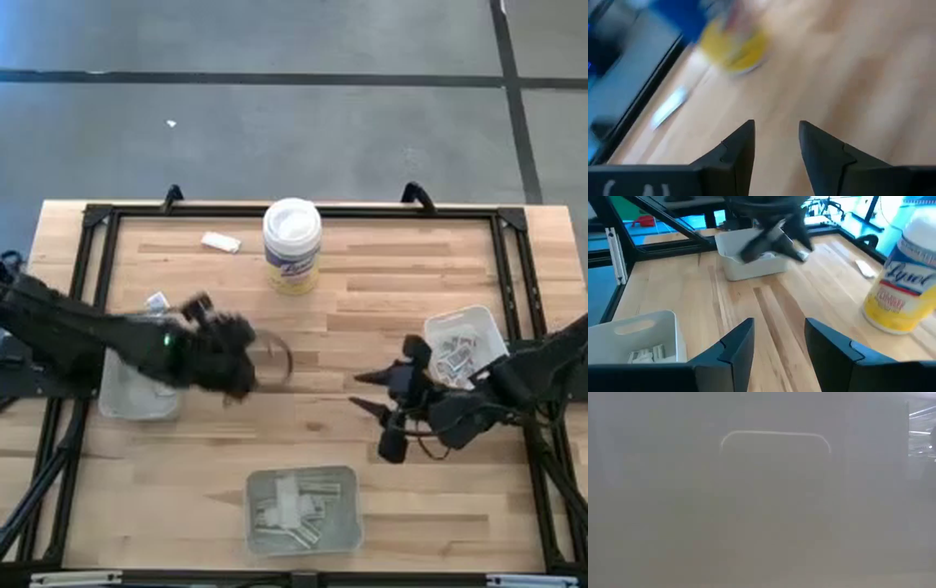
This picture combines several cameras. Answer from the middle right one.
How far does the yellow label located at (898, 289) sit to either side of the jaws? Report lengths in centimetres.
Right by 21.6 cm
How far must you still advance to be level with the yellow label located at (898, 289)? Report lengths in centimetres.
Roughly 18.6 cm
